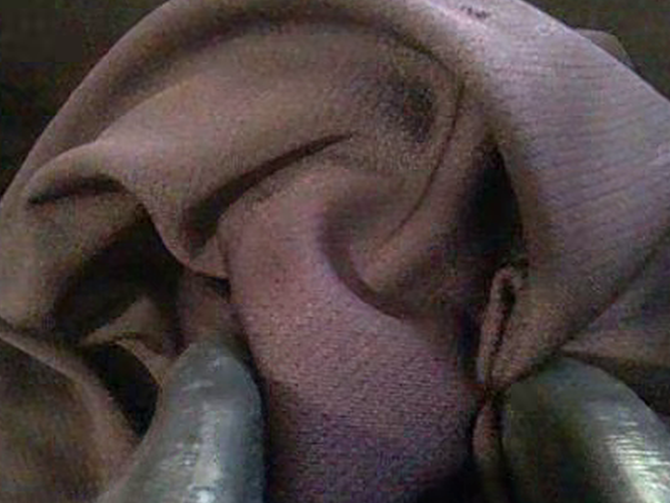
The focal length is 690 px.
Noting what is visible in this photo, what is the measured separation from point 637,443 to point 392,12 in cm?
5.8

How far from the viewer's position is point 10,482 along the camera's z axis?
4.41 inches

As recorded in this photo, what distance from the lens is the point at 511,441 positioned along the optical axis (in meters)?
0.084

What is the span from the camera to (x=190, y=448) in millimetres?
67

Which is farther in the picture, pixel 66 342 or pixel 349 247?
pixel 66 342

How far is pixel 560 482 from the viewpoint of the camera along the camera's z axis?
0.073 m

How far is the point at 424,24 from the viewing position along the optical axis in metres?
0.084

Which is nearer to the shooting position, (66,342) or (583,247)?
(583,247)

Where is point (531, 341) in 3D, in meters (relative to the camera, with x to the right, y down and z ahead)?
(0.024, 0.011, 0.082)

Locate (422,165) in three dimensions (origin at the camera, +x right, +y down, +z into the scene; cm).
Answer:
(1.1, -1.1, 8.8)

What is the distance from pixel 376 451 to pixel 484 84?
0.043m

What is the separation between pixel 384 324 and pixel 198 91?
0.150ft

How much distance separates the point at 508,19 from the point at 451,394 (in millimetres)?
47

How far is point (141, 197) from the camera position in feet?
0.313

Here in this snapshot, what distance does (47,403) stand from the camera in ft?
0.381

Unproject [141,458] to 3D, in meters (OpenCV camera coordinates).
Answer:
(-0.020, 0.021, 0.068)

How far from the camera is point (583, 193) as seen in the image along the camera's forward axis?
0.079 m

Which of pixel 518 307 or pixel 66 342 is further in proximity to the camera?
pixel 66 342

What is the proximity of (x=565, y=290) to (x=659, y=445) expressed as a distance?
0.019 metres

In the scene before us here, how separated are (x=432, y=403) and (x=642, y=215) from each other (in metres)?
0.034

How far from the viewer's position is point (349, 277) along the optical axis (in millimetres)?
86
